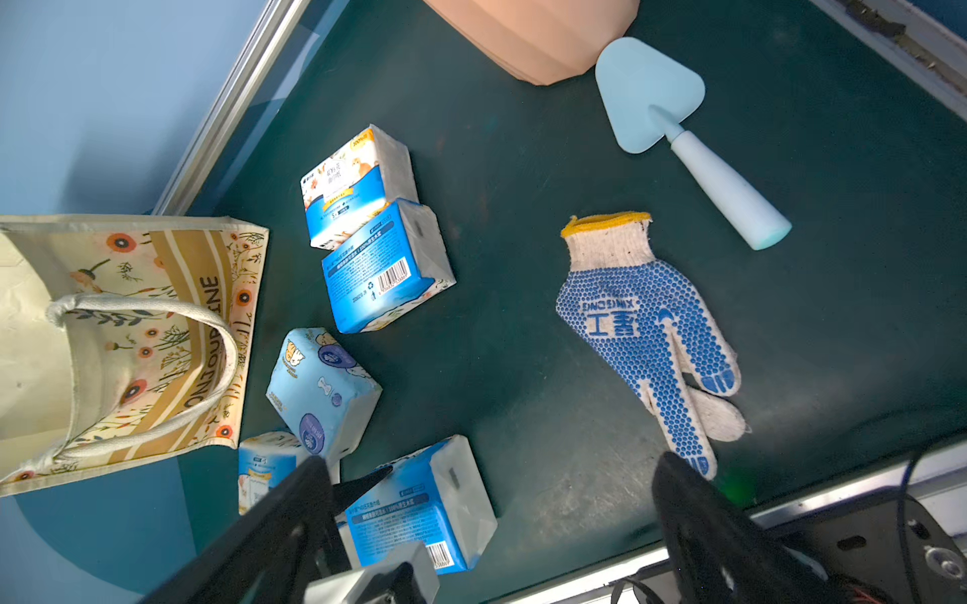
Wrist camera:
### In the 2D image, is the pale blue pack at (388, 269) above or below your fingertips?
Above.

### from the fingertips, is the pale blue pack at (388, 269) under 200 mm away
No.

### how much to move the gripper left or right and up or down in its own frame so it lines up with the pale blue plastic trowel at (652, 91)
Right 142 mm, up 99 mm.

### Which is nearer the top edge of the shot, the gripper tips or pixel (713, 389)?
Pixel (713, 389).

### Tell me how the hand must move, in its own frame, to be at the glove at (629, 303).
Right 124 mm, down 53 mm, forward 194 mm.

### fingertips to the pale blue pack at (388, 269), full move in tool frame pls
Left 100 mm, down 52 mm, forward 256 mm.

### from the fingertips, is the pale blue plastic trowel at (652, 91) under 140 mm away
No.

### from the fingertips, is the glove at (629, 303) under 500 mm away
Yes.

